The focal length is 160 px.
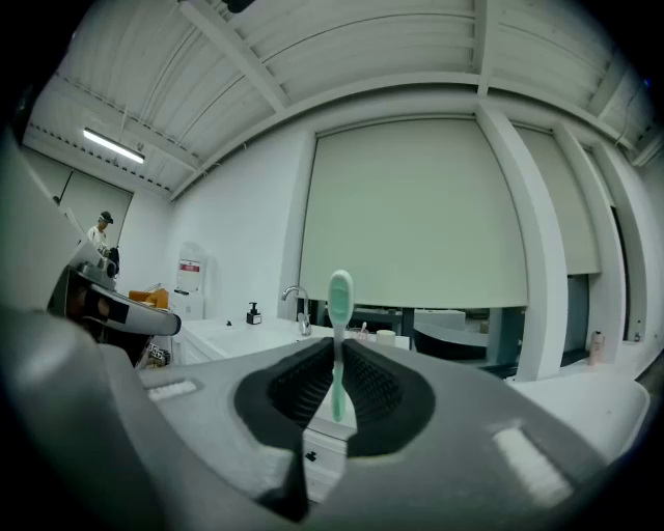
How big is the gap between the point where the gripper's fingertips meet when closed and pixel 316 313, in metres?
1.366

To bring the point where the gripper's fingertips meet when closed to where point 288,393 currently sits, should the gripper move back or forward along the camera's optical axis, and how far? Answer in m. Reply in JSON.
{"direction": "back", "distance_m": 0.049}

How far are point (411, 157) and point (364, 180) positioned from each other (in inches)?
16.61

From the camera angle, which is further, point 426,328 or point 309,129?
point 426,328

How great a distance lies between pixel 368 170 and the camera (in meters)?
1.112

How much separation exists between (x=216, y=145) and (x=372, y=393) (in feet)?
9.818

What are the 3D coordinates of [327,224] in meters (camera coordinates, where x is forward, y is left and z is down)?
(1.154, 0.052, -0.287)

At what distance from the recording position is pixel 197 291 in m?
1.262

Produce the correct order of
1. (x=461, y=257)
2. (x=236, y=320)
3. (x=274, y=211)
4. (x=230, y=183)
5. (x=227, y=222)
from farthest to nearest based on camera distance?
(x=230, y=183), (x=227, y=222), (x=274, y=211), (x=236, y=320), (x=461, y=257)

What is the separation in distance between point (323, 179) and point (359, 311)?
1.273m

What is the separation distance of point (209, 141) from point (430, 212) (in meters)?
2.920

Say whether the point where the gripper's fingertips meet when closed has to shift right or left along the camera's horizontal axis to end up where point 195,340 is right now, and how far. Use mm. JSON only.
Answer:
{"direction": "left", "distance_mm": 573}

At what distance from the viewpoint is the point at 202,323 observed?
27.17 inches

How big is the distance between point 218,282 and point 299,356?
1618mm

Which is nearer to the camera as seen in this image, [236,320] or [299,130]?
[236,320]

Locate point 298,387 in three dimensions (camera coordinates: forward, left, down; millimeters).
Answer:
(64, 18, 61)

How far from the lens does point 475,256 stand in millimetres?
754

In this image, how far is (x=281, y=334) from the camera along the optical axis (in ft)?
2.585

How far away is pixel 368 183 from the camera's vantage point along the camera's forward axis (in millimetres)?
1094

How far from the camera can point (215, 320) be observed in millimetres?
793

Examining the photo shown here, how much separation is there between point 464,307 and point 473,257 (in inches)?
11.87

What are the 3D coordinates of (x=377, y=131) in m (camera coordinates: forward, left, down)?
(1.159, -0.390, -1.203)

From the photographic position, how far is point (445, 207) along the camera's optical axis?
86.4 centimetres

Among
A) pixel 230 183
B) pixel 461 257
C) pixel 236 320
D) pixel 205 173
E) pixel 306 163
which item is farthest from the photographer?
pixel 205 173

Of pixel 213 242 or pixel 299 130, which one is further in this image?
pixel 213 242

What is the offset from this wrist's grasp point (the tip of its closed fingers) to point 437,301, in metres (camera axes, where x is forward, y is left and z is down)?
(0.695, -0.603, 0.171)

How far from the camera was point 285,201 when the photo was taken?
1115 mm
